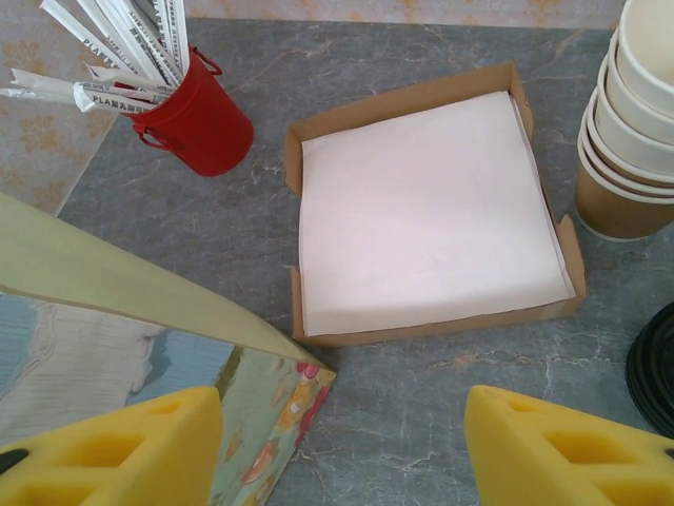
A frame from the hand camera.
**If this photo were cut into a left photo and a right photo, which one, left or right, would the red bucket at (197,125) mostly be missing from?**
right

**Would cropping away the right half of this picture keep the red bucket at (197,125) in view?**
yes

